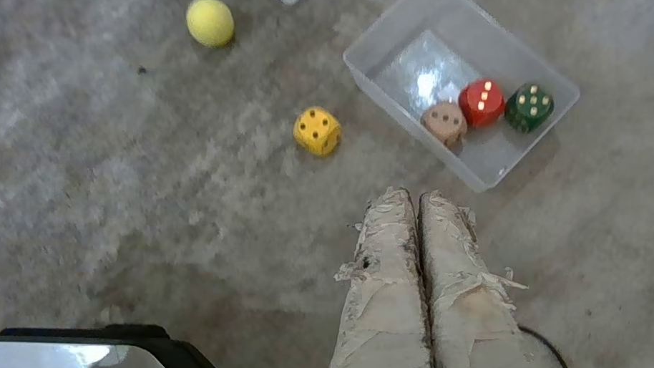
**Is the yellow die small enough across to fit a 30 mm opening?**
No.

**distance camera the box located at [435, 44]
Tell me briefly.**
I'd say 685 mm.

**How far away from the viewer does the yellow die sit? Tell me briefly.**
Estimated at 619 mm.

